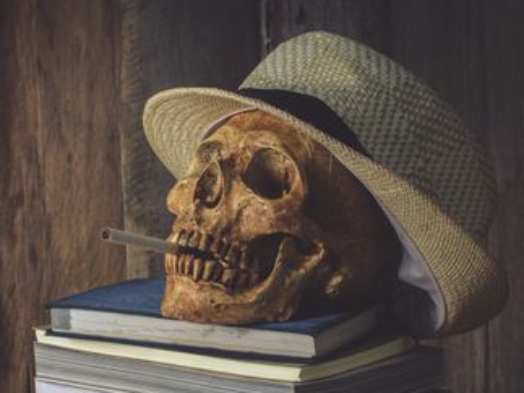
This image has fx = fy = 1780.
The straw hat has a depth from the camera of four feet.
The distance from the camera to the human skull is four feet.
Seen from the camera, pixel 479,86 lies at a depth of five feet.
Comparing pixel 65,211 and the blue hardcover book at pixel 159,330, the more distant object is pixel 65,211.
Measured from the camera, pixel 515,320 is six feet away.
The distance between the lens and pixel 17,241 is six feet.
